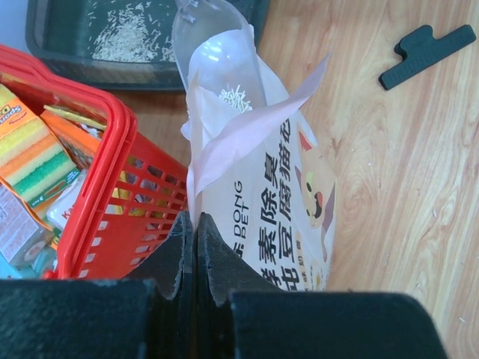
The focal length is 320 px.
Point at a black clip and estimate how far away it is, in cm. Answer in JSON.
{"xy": [423, 50], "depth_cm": 36.4}
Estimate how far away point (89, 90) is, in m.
0.241
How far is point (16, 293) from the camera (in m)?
0.032
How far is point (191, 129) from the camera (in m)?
0.174
